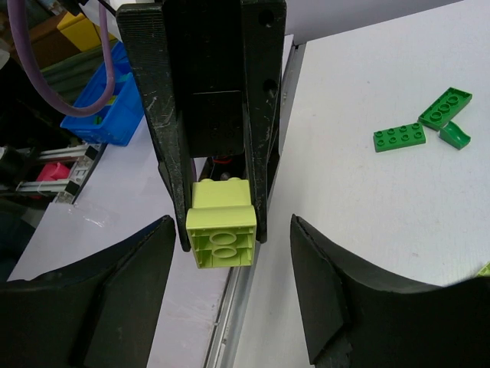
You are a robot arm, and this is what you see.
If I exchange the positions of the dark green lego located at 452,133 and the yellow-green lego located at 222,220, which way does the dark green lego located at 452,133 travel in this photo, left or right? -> Left.
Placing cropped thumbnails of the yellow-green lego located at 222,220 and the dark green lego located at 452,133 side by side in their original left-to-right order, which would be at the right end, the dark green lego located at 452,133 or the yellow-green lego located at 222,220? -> The dark green lego.
